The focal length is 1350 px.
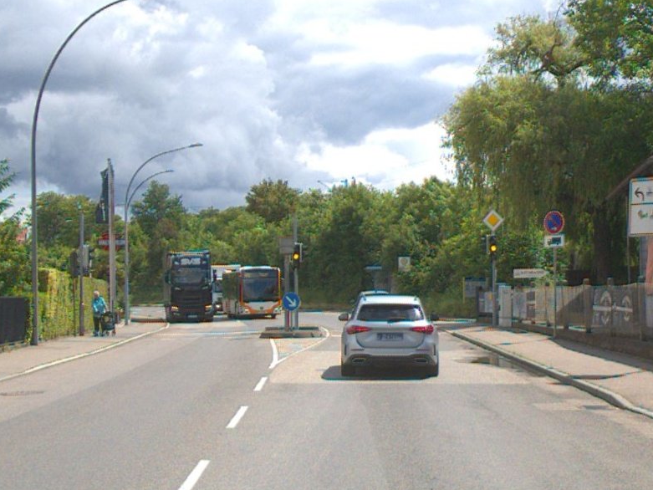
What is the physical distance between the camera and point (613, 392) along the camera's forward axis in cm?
1985

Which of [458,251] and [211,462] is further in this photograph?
[458,251]

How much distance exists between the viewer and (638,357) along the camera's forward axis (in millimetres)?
26813

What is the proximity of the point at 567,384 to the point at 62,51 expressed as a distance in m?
22.1

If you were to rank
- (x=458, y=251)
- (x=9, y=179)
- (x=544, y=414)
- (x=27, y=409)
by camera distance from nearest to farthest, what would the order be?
(x=544, y=414) < (x=27, y=409) < (x=9, y=179) < (x=458, y=251)

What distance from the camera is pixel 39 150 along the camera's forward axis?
40.3 meters

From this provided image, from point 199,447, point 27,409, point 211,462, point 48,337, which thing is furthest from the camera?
point 48,337

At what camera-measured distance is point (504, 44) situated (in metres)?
59.6

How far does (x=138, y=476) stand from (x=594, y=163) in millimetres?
44168

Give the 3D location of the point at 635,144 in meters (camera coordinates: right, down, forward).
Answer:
(12.07, -3.73, 52.33)

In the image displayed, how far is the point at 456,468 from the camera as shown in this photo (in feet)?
39.5

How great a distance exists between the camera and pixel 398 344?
23.6m

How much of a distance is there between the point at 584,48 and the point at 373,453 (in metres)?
43.2

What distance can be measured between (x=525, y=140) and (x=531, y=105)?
348cm

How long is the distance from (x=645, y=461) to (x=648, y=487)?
1.68 metres

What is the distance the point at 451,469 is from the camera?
11902 mm

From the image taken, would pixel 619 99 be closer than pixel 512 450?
No

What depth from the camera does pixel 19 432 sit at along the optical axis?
15.9 meters

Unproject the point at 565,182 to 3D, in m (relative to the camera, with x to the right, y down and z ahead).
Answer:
(10.61, -2.62, 59.51)

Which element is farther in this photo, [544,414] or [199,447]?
[544,414]

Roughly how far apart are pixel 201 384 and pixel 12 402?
11.6 feet

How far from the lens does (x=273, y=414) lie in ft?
57.1

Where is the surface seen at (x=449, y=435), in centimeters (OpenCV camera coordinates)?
(137, 202, 1492)
